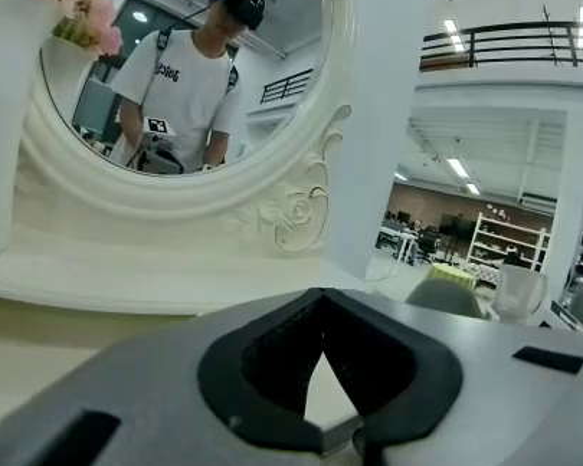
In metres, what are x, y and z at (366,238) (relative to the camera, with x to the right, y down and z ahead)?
(0.217, 0.020, 0.616)

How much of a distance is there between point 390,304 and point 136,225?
294 millimetres

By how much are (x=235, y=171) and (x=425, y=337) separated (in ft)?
0.95

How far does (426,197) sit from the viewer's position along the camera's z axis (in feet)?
15.67

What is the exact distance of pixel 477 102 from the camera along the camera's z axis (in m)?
1.52

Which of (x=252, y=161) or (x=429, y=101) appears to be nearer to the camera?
(x=252, y=161)

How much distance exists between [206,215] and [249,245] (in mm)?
91

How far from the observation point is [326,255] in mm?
505

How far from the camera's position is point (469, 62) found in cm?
155.0

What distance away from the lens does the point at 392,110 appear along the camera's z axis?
503 mm

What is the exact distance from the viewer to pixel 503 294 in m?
1.17

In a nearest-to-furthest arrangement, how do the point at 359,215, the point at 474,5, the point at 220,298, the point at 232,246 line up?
the point at 220,298, the point at 232,246, the point at 359,215, the point at 474,5

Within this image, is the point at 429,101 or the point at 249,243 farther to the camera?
the point at 429,101

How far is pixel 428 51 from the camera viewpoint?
2.02 m

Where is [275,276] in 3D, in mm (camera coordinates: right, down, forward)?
(-25, 69, 346)

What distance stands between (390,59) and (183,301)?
69.1cm

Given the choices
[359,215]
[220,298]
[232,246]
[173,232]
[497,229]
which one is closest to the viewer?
[220,298]

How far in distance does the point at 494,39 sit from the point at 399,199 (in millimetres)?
4043

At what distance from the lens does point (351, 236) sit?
56.0 centimetres

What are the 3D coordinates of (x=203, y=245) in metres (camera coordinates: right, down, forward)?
(-0.130, 0.021, 0.321)

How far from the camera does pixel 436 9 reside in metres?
2.02

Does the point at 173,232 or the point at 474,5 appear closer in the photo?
the point at 173,232

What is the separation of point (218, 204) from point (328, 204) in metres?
0.24
